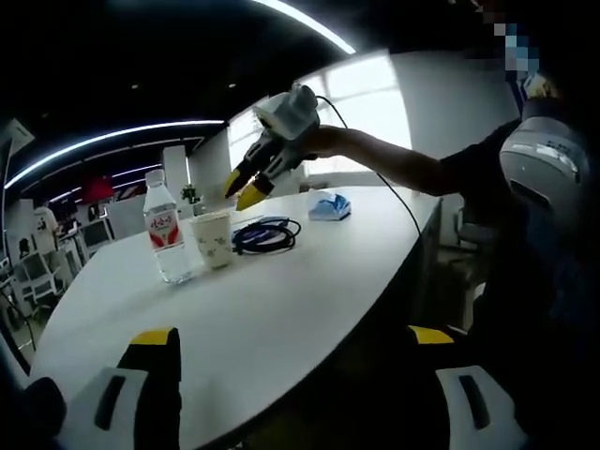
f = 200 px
Could you tell me how far apart the white table at (281, 309) and the spot at pixel (322, 256) really are?
A: 0.025 m
B: 0.080 m
C: 0.045 m
D: 0.143 m
D
Can you tell how far the spot at pixel (168, 257) is from the camera?
A: 0.500 m
B: 1.004 m
C: 0.249 m
D: 2.016 m
C
Compare the depth of the blue tissue pack at (328, 207) and the paper cup at (214, 239); which is closer to the camera?
A: the paper cup
B: the blue tissue pack
A
